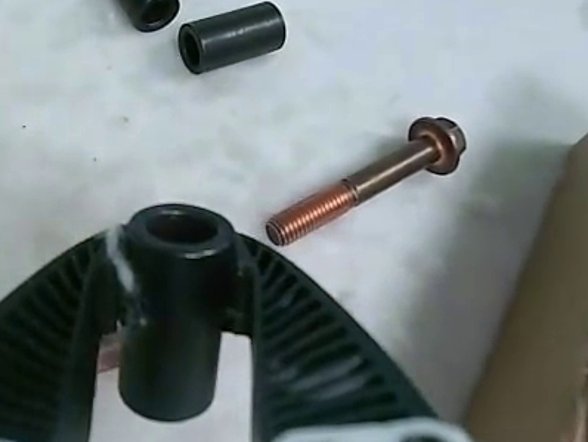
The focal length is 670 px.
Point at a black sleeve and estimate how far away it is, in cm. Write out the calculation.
Position in the image: (175, 318)
Edges: (171, 205), (190, 417)
Span in pixels = sqrt((190 - 171)**2 + (417 - 205)**2) = 213 px
Physical span ~ 4.1 cm
Distance = focal length * physical span / span in pixels = 670 * 4.1 / 213 = 12.9 cm
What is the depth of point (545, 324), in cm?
17.4
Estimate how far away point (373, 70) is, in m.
0.249
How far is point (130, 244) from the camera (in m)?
0.119
